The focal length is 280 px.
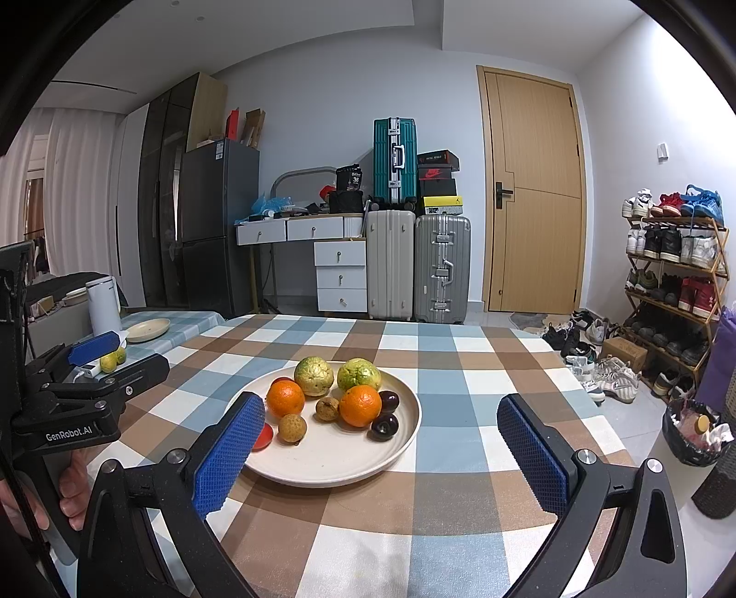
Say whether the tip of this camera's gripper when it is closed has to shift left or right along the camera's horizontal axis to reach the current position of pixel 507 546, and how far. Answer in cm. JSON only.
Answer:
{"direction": "right", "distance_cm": 8.7}

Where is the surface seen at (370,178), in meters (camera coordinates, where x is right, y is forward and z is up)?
(-0.070, 1.839, 0.996)

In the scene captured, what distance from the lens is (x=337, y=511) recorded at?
0.573ft

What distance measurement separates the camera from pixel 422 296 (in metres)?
1.783

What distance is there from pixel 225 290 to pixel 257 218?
61.1 centimetres

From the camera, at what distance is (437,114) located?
181.8 cm

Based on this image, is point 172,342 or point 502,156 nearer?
point 172,342

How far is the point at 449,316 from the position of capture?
1.789m

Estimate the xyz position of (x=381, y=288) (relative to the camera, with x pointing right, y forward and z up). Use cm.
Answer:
(0.5, 182.2, 19.3)

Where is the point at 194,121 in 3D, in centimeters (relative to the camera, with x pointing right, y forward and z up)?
(-165.9, 162.3, 175.5)

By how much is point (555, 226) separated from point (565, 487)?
8.237 feet

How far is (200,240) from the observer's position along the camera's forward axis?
1.863m

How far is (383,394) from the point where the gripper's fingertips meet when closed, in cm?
16.9

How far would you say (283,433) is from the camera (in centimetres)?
23.4

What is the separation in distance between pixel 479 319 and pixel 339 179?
1.440 meters

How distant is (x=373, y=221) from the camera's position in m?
1.699

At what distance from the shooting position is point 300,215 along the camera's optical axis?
6.219 feet

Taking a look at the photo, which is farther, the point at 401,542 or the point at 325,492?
the point at 325,492

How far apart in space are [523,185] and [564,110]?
3.198 feet

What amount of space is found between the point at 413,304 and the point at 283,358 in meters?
1.466

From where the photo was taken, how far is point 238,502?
6.65 inches

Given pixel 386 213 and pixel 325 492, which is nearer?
pixel 325 492

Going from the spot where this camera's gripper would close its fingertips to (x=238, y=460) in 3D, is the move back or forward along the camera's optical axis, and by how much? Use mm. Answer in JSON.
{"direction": "back", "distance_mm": 49}

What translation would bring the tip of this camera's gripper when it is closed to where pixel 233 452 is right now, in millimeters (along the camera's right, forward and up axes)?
(-51, -51, -9)

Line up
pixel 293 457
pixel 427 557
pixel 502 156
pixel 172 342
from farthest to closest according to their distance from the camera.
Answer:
1. pixel 502 156
2. pixel 172 342
3. pixel 293 457
4. pixel 427 557

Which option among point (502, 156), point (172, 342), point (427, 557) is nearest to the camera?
point (427, 557)

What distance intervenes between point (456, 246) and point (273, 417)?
1.586 meters
